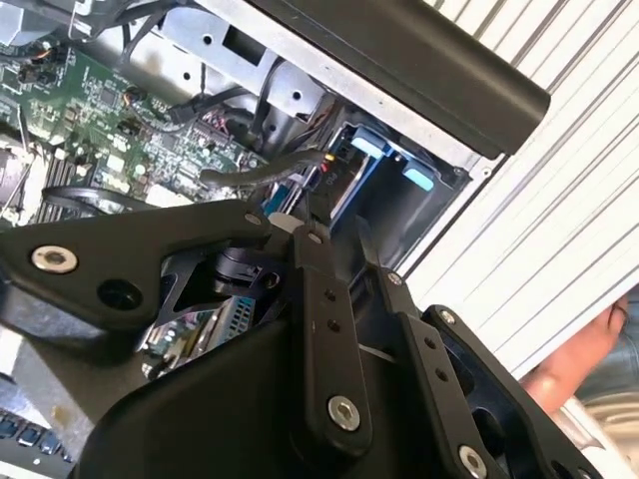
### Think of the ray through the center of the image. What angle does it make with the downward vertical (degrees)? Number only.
29

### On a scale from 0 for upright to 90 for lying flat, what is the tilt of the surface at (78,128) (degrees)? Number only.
88

